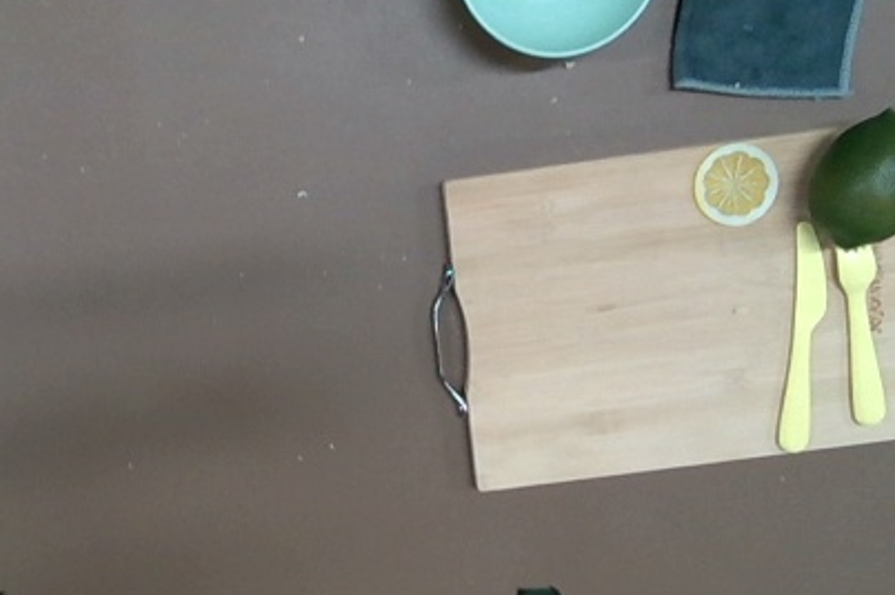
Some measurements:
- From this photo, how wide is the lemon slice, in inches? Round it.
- Maybe 2 inches.
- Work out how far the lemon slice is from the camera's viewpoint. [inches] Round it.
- Roughly 24 inches from the viewpoint.
